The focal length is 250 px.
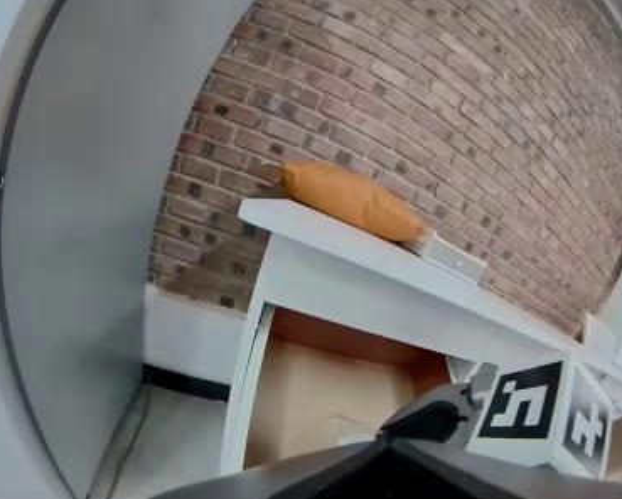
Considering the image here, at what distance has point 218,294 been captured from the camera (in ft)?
2.728

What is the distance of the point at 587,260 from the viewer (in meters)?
0.879

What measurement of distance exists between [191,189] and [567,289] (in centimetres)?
171.3

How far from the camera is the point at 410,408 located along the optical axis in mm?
201

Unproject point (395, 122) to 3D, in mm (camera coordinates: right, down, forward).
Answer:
(232, -400, 751)

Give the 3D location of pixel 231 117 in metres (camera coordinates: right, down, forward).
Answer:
(-0.231, -0.371, 0.736)

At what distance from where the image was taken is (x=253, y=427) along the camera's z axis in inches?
10.86

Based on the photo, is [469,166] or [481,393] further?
[469,166]

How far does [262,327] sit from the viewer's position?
0.286 meters

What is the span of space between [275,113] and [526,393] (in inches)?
32.47

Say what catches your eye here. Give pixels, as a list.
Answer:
- brick wall (430, 78)

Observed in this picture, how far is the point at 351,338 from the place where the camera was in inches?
14.85

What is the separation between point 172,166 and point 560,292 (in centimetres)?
172.9

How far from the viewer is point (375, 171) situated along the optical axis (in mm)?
779

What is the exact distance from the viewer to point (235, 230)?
0.798m

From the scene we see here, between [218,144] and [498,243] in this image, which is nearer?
[218,144]

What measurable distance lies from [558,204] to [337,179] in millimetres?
1017

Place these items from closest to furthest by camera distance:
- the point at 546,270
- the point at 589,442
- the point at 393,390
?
the point at 589,442
the point at 393,390
the point at 546,270
